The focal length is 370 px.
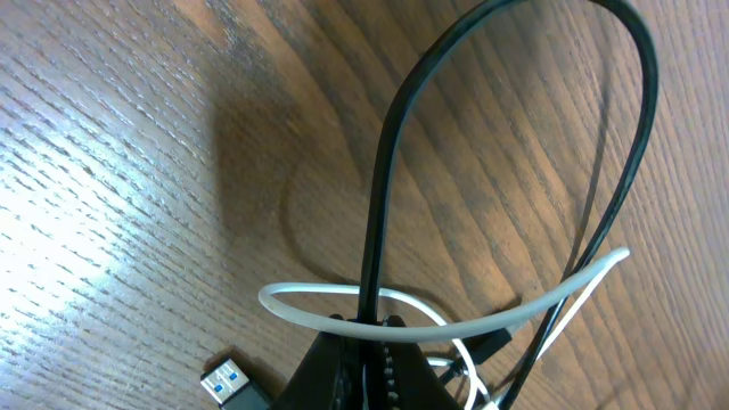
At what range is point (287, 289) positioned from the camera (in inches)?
5.31

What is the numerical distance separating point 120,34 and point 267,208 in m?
0.062

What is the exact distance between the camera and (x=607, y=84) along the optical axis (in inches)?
6.50

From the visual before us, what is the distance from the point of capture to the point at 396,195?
141 millimetres

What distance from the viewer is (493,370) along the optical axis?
194 millimetres

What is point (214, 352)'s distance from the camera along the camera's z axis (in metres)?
0.132

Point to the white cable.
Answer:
[478,322]

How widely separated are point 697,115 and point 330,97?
20.1 cm

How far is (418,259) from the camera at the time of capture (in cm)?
15.3

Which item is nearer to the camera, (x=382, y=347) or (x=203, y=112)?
(x=382, y=347)

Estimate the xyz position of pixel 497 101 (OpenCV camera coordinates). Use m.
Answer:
(0.051, -0.041, 0.145)

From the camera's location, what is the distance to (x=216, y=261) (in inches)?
4.84

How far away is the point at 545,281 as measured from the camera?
0.187 metres

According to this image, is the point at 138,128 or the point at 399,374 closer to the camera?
the point at 399,374

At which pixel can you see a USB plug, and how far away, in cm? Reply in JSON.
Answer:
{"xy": [234, 382], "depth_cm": 13.7}

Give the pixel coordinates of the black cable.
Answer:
[393,137]

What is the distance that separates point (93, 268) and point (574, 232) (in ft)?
0.659

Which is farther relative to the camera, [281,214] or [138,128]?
[281,214]

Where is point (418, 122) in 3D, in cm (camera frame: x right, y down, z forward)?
(1.9, -3.0, 13.5)

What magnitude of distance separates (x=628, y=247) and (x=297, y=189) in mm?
189
